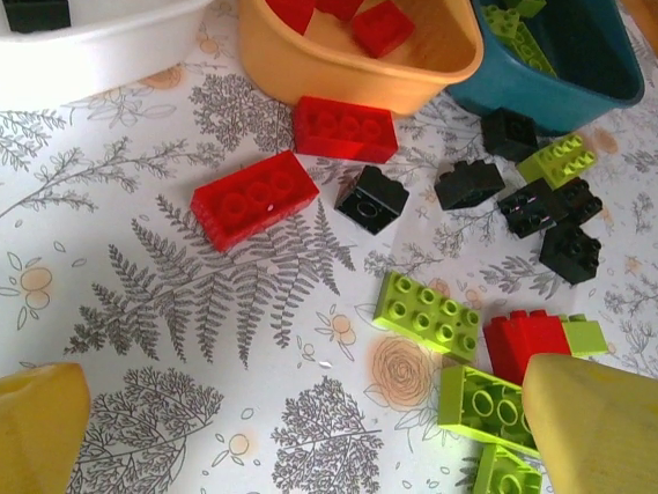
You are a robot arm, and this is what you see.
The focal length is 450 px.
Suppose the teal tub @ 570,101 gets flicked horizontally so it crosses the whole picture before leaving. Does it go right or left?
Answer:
Left.
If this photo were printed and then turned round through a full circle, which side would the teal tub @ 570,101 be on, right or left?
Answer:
Right.
